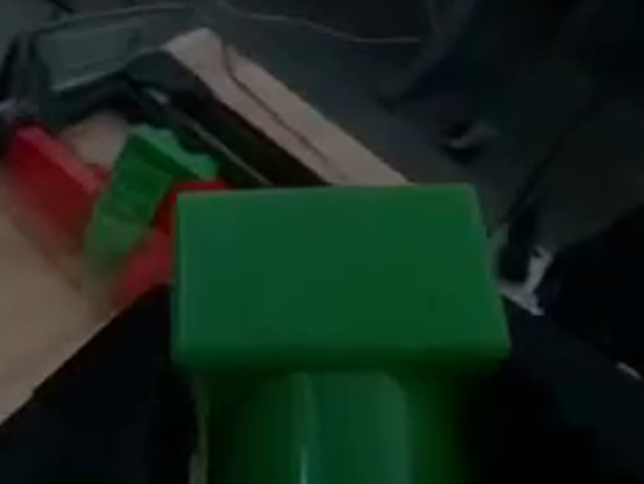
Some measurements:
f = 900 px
Question: I wonder if point column 258, row 438 is further away from the camera than point column 37, row 374.
Answer: No.

Question: Which is nearer to the camera, would you say: point column 31, row 181 or point column 34, row 369?
Answer: point column 34, row 369

Question: For this image, determine the depth of point column 313, row 1. Answer in cm.
Answer: 307.9

Question: What's the camera depth reading for point column 128, row 399 (cm)?
Answer: 7.5

